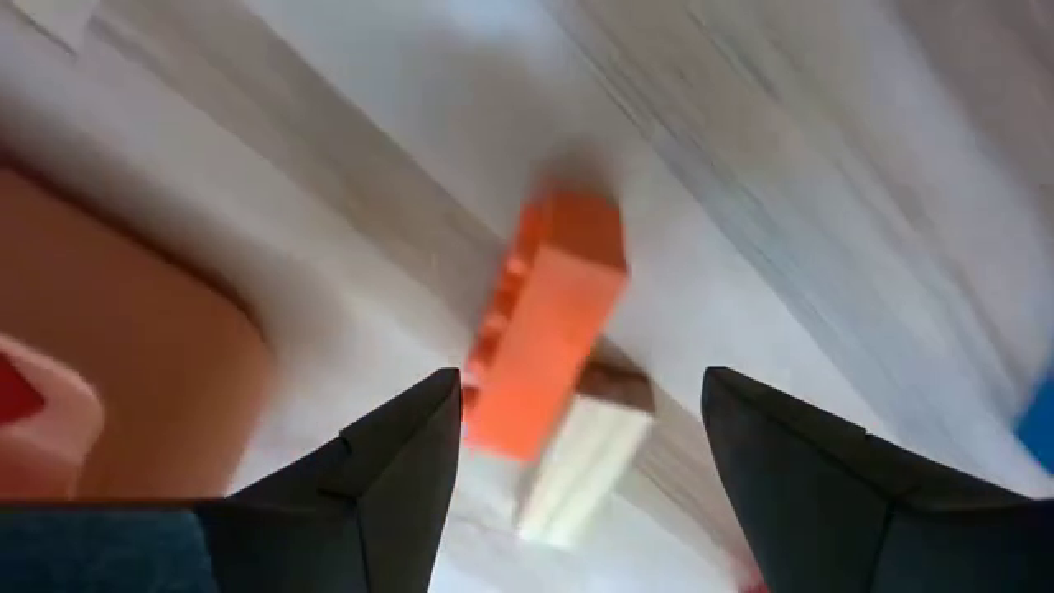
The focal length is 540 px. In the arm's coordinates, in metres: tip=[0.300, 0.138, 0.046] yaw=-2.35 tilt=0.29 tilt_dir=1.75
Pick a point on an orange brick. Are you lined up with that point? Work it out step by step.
Orange brick: at (544, 330)
Going straight down, the gripper lands at: (586, 358)
Offset right in the picture ≈ -0.009 m
Offset up in the picture ≈ 0.008 m
Picture right, in the arm's axes = (cos(yaw), sin(yaw)) = (cos(-2.35), sin(-2.35)) = (-0.703, -0.711)
Picture up, in the arm's axes = (-sin(yaw), cos(yaw)) = (0.711, -0.703)
Move = offset right * picture right + offset up * picture up = -0.009 * (-0.703, -0.711) + 0.008 * (0.711, -0.703) = (0.012, 0.001) m
New position = tip + move = (0.300, 0.138) + (0.012, 0.001) = (0.312, 0.139) m
Length of the move = sqrt(0.012^2 + 0.001^2) = 0.012 m
Lined up (within 0.02 m)? 0.012 < 0.02, so yes
